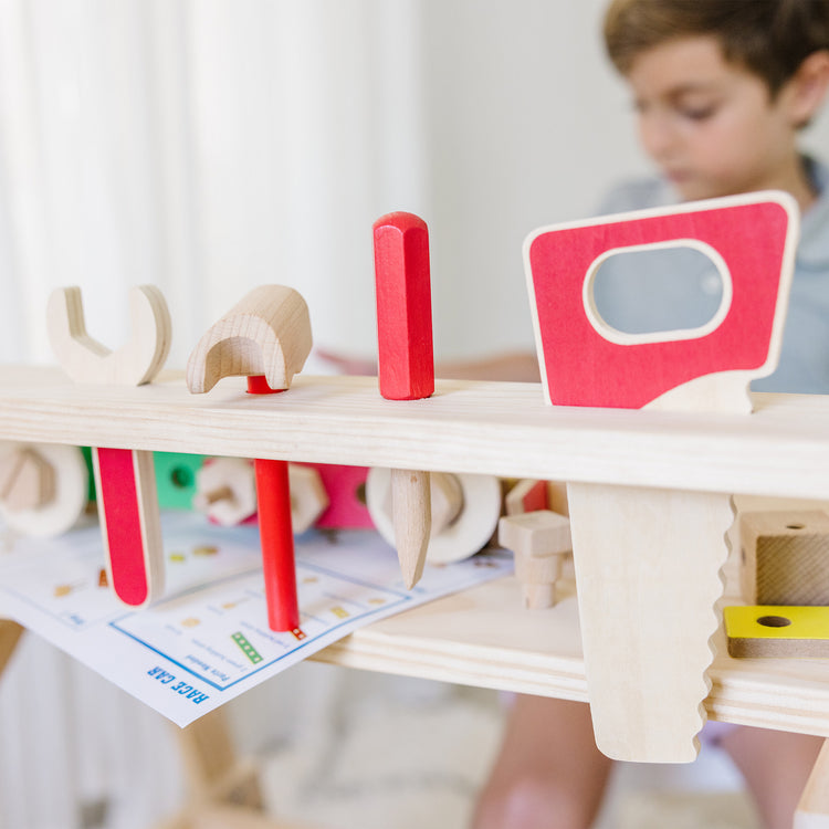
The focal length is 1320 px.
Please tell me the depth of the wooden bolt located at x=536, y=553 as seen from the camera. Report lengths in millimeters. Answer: 684
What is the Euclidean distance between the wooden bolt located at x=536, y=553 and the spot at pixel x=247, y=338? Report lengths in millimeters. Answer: 187
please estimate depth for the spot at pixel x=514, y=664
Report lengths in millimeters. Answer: 648
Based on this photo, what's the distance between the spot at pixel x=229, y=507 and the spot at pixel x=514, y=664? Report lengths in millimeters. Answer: 236
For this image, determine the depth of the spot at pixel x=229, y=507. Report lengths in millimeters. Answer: 806
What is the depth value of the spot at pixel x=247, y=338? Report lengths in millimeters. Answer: 630
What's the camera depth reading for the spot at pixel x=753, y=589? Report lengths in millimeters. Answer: 670
